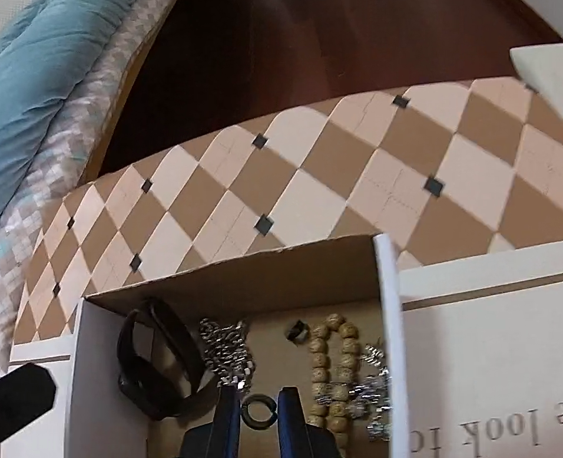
camera to the spot at pixel 471,76 longer than camera to the open cardboard box seen at 108,371? Write 1 for yes and 0 for no. 1
Tell me the distance between the spot at pixel 280,73 and the open cardboard box seen at 108,371. (Unit: centimeters) Digits only. 110.6
What's the depth of the spot at pixel 469,161 in this frame, in centimeters? Digits only. 22.4
Compare the depth of the spot at pixel 280,73 and the spot at pixel 60,375. Which is farther? spot at pixel 280,73
Can you measure the spot at pixel 98,41 to the spot at pixel 22,315, in centimeters? Digits only. 55.1
What's the depth to the spot at pixel 98,41, in centimeters? Digits only. 59.6
What is the distance between the camera and the spot at pixel 22,315, in centimeters? Digits only. 33.9
